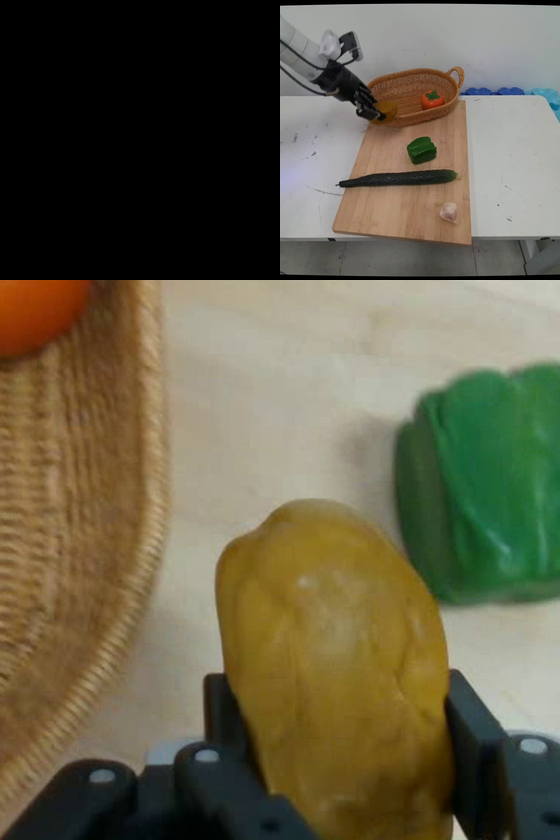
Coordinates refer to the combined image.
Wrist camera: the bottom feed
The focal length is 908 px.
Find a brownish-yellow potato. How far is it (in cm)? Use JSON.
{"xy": [338, 672], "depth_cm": 16.8}
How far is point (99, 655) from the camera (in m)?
0.28
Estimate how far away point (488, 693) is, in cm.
34.7
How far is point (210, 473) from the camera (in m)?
0.37
